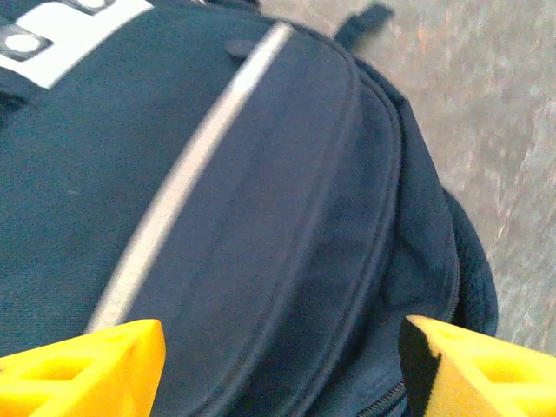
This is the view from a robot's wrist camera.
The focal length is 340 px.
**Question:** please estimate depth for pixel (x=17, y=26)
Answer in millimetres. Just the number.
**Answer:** 212

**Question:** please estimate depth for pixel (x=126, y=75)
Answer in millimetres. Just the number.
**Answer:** 188

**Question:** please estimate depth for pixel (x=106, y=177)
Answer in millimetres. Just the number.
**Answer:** 156

